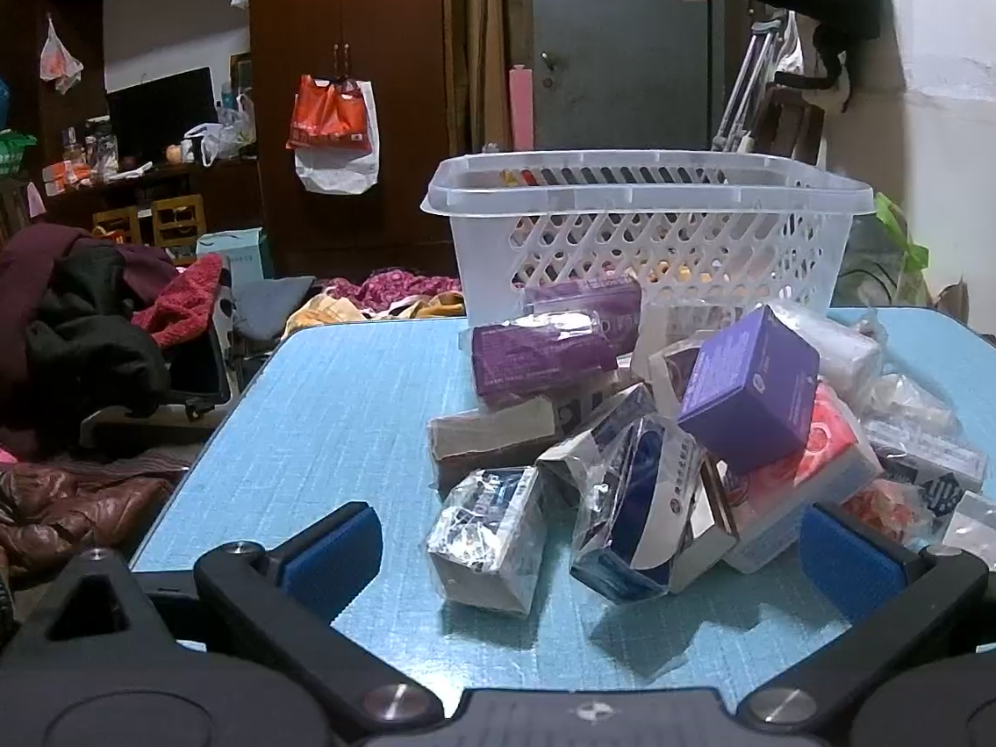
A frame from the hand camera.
camera-to-dark purple packet at <536, 352> distance: 30 centimetres
nearer of the white lattice plastic basket and the purple box at <746, 408>: The purple box
the dark purple packet at <536, 352> span across: 4 centimetres
